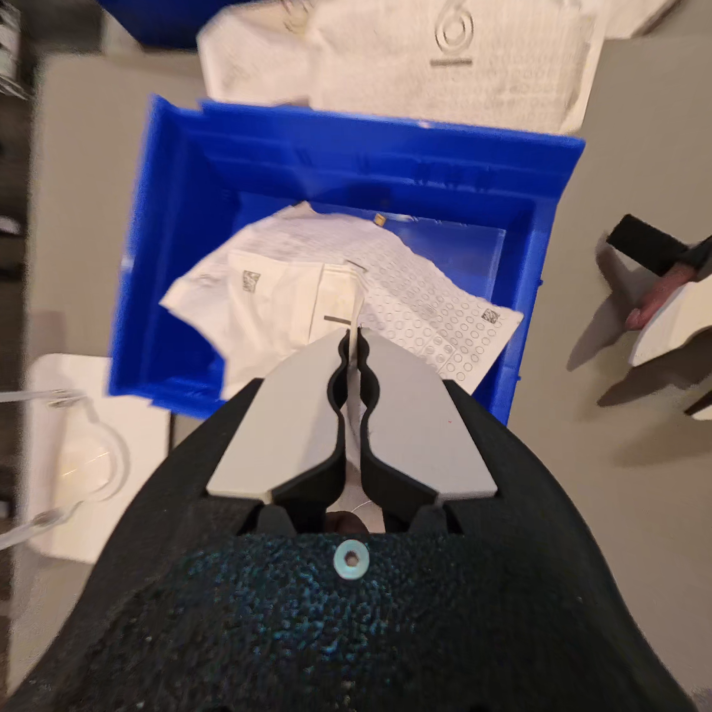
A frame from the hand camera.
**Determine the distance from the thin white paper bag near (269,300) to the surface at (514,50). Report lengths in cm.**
Roughly 26.7 centimetres.

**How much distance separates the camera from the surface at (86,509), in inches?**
12.9 inches.

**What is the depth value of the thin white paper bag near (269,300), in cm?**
It's roughly 15.4 centimetres from the lens.

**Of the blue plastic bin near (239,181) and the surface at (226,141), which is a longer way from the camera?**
The blue plastic bin near (239,181), it's more distant.

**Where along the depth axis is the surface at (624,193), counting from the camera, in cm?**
It's roughly 26.0 centimetres from the lens.

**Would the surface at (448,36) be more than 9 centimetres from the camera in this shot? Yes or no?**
Yes

